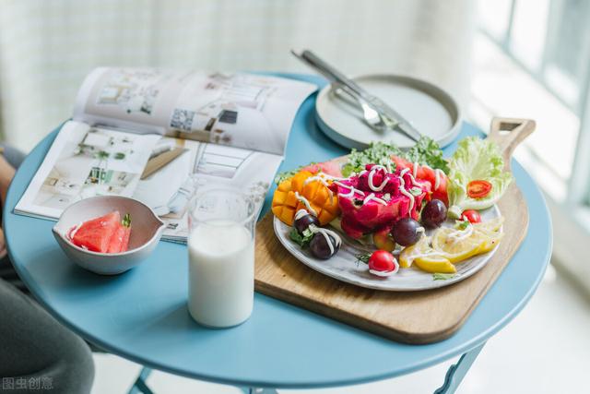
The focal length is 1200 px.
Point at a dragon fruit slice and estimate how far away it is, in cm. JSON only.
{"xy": [378, 199], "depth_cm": 126.6}
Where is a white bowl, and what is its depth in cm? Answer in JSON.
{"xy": [111, 260], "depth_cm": 122.9}
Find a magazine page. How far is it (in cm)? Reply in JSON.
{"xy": [129, 176], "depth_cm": 141.2}
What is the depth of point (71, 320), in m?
1.206
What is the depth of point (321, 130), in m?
1.539
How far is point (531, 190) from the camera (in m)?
1.449
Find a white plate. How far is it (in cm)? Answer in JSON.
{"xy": [371, 281], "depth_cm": 123.8}
